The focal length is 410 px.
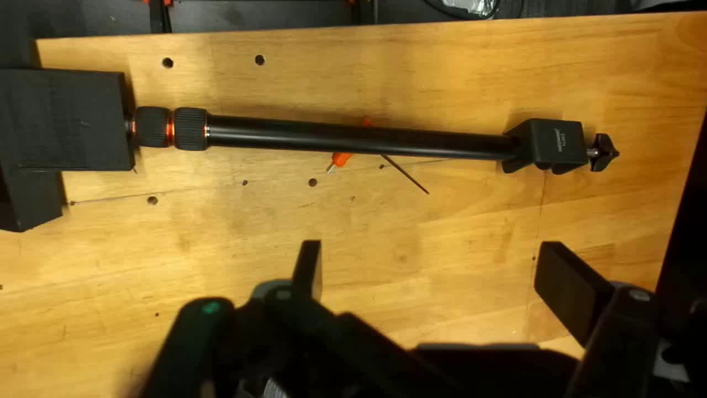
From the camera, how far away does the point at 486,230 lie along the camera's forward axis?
513mm

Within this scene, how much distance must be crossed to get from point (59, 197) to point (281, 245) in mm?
211

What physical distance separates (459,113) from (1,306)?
50.7 cm

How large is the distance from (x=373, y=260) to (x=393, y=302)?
0.232 feet

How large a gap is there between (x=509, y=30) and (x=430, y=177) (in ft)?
0.573

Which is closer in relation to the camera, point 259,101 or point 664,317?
point 664,317

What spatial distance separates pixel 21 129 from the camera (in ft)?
1.029

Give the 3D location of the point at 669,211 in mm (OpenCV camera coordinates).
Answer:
(448, 15, 578)

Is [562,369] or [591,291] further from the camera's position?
[591,291]

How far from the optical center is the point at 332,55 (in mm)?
392

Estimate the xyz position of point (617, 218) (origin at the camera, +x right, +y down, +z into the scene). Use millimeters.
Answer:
(361, 24, 559)

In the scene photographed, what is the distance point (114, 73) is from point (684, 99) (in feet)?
2.092

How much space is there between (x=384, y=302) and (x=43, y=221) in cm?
36.5

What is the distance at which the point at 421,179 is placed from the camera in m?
0.465

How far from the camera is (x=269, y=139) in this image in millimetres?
364

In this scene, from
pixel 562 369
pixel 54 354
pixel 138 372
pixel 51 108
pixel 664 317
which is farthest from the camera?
pixel 138 372

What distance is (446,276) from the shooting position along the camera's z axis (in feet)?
1.716

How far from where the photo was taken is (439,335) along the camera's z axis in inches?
21.96

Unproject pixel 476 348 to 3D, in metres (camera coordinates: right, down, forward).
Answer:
(0.029, 0.035, 0.096)

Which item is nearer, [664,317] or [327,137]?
[664,317]

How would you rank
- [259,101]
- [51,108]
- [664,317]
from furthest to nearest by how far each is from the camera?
[259,101] → [51,108] → [664,317]

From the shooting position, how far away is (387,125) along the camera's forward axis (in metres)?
0.431

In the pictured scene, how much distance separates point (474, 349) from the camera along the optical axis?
9.7 cm
